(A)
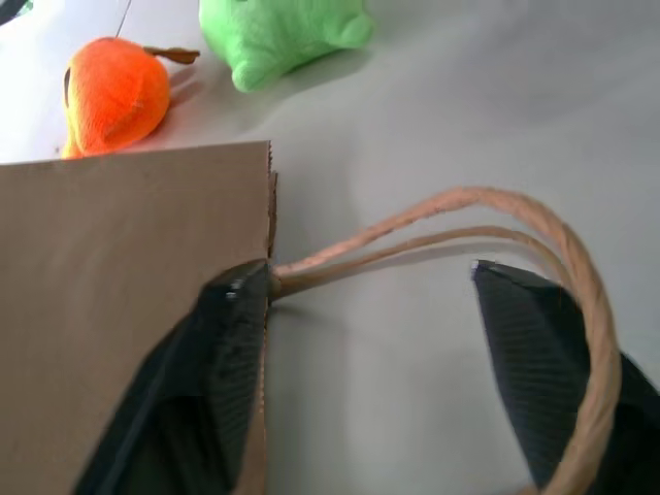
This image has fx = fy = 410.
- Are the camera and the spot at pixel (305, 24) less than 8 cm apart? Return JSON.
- {"value": false}
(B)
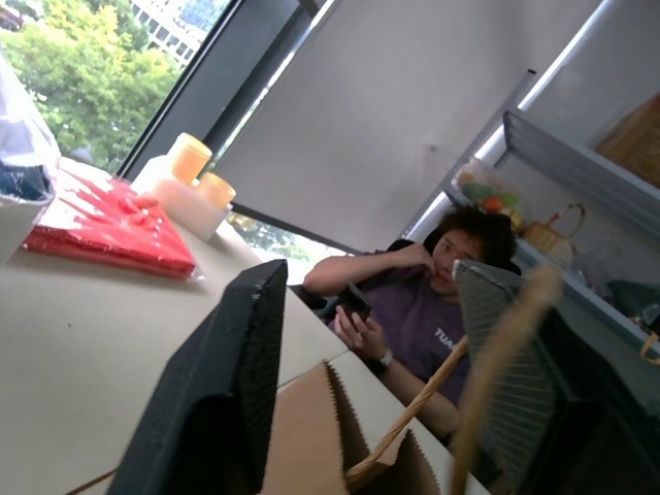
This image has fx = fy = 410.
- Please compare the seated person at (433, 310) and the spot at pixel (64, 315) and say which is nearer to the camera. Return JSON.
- {"value": "spot at pixel (64, 315)"}
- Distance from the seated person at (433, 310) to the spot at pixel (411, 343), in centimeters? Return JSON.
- {"value_cm": 11.0}
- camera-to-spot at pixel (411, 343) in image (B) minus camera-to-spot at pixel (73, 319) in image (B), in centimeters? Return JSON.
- {"value_cm": 73.5}
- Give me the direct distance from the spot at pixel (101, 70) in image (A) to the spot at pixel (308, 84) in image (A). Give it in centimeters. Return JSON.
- {"value_cm": 11.0}
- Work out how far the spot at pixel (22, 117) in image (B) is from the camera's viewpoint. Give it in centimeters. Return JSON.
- {"value_cm": 32.6}
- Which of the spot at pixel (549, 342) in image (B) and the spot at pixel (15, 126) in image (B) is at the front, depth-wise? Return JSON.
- {"value": "spot at pixel (549, 342) in image (B)"}
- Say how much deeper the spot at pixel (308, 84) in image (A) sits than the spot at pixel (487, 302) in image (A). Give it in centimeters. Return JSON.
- {"value_cm": 10.4}
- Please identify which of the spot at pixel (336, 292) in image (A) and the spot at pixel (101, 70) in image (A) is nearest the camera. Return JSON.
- {"value": "spot at pixel (336, 292) in image (A)"}
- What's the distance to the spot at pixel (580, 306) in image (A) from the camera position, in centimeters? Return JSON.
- {"value_cm": 7.0}
